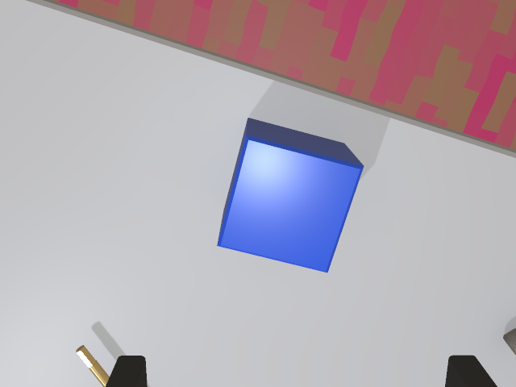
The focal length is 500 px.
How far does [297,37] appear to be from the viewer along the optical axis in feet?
2.563

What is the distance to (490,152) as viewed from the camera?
0.710 feet

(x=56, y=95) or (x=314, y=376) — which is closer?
(x=56, y=95)

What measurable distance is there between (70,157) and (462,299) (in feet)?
0.632

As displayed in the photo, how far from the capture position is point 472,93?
31.82 inches

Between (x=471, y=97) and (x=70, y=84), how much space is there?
746 millimetres

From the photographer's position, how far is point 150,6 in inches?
30.19

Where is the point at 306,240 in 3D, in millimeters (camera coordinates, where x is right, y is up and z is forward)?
(18, -17, 182)

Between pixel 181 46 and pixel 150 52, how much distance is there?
0.013 meters

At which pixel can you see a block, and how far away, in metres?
[288, 196], 0.177 metres

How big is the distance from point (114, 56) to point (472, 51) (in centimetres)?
72.8

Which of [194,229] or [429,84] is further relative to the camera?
[429,84]

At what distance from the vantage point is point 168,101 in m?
0.209

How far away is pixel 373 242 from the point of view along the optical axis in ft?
0.750

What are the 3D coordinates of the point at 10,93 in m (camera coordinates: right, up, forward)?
(-0.104, 0.042, 0.208)

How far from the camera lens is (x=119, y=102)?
0.687 feet

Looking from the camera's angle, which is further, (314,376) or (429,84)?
(429,84)

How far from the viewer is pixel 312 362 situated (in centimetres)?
24.8
